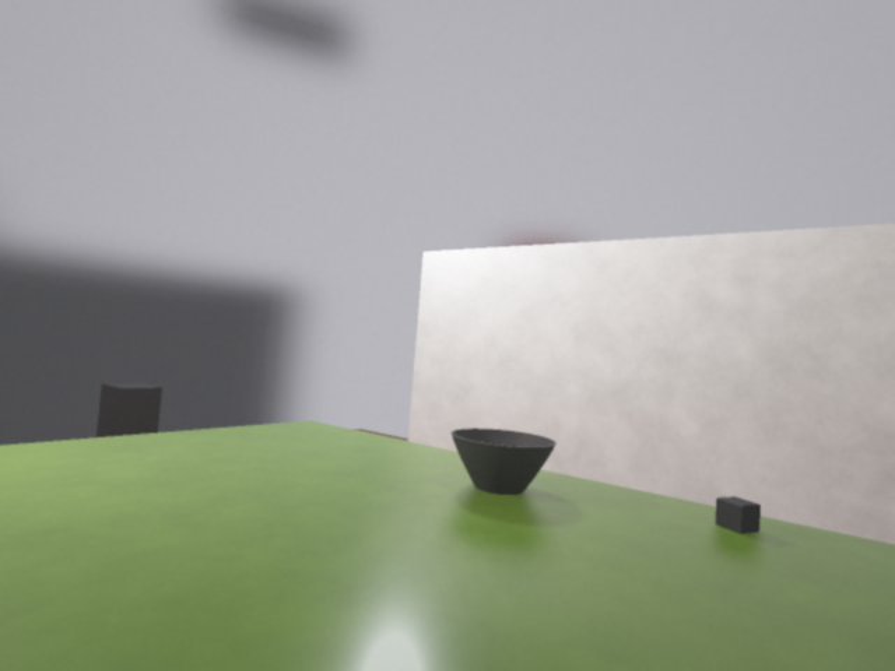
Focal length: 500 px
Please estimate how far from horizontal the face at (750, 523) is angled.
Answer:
approximately 90°
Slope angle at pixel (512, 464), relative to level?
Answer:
approximately 62°
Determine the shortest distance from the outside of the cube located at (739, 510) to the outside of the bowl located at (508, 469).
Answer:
approximately 18 centimetres
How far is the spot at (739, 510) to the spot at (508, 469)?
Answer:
approximately 25 centimetres
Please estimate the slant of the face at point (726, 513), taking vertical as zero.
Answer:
approximately 0°
